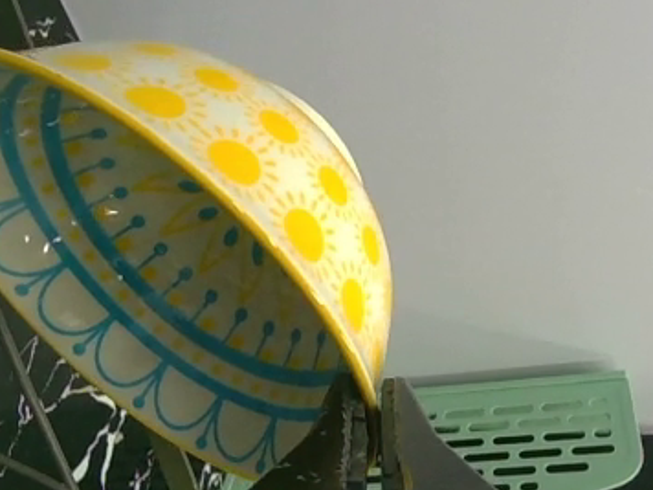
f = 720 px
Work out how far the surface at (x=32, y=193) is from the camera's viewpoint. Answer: 17.4 centimetres
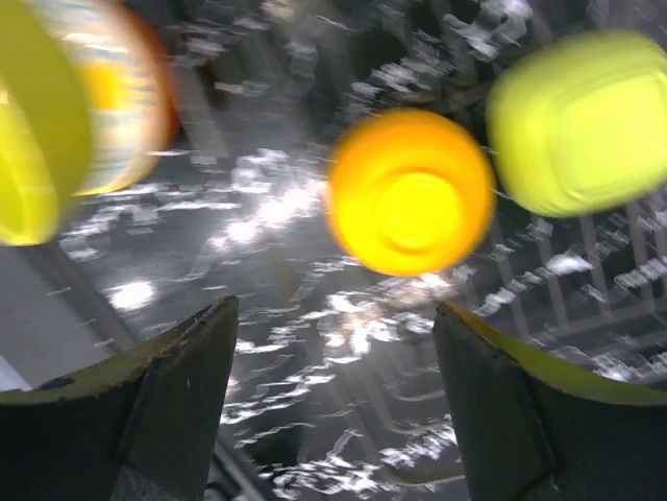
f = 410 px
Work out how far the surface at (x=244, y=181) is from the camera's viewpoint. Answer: 31.8 centimetres
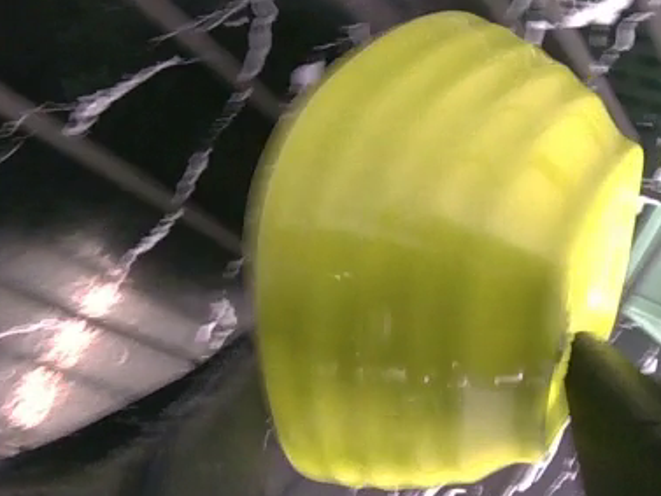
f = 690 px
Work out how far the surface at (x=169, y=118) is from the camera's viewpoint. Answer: 16.9 centimetres
